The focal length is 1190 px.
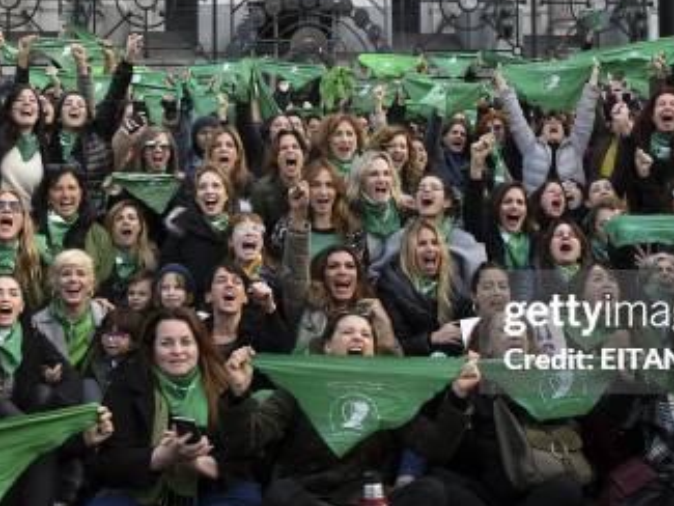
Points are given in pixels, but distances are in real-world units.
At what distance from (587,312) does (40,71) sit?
20.9 feet

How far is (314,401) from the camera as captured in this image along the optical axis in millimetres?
6055

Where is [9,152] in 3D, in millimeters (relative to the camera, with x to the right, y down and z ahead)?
(-2319, -714, 8476)

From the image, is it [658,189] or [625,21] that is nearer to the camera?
[658,189]

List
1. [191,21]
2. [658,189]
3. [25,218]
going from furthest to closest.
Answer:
[191,21] > [658,189] > [25,218]

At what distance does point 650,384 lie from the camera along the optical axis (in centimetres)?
644

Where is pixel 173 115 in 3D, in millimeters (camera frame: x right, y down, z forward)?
(-1622, -1367, 11799)

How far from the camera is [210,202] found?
7808 millimetres

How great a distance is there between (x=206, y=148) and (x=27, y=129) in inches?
51.2

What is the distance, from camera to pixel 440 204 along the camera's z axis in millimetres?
7598

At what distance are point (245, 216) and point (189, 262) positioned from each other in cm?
64

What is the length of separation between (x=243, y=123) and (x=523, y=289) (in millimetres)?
4280

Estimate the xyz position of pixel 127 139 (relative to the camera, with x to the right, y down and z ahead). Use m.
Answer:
(-1.66, -0.90, 9.45)

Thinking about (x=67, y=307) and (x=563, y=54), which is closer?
(x=67, y=307)

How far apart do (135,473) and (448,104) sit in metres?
6.02

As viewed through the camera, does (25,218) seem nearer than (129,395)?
No

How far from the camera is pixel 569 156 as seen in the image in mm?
9509

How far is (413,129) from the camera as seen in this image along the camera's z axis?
1014 cm

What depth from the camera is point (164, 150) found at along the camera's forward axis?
881 cm

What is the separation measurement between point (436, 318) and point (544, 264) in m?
0.80

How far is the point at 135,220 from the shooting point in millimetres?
7790

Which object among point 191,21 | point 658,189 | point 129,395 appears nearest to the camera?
point 129,395

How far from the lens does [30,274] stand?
23.3 feet
